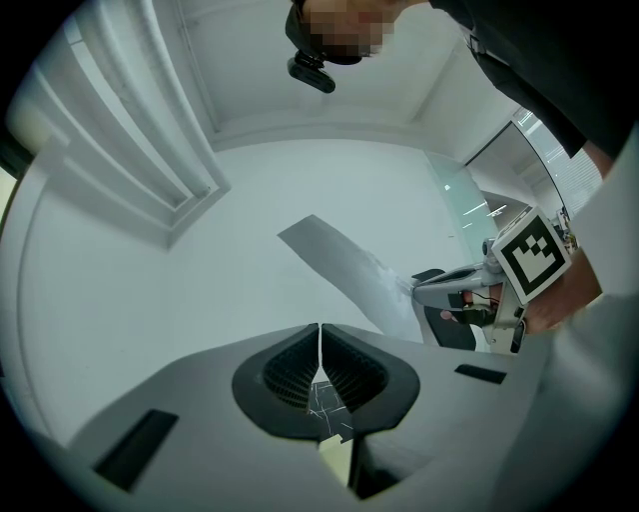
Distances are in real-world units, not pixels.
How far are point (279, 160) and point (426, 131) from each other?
2.467 meters

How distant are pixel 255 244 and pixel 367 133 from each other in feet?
6.298

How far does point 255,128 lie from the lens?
1.415 metres

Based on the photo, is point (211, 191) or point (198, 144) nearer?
point (198, 144)

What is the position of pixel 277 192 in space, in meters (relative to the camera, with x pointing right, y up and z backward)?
(-0.320, 0.471, -1.073)

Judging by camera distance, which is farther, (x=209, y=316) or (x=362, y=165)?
(x=362, y=165)

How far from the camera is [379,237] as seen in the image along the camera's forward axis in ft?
3.497

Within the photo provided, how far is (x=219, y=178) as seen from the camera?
2.973 feet

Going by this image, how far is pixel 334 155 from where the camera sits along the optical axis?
1.241 metres

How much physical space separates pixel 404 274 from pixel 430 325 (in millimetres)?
404

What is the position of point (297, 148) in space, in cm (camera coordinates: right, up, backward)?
(-20.6, 98.6, -122.3)

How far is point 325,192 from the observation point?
111.5 cm

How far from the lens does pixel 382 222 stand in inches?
43.39

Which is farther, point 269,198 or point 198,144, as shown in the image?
point 269,198

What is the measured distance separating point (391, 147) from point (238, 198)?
5.507ft

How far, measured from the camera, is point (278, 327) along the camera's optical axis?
0.834m

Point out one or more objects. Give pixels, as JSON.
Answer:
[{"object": "sheet", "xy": [344, 281]}]

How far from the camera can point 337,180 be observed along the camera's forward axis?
1160mm
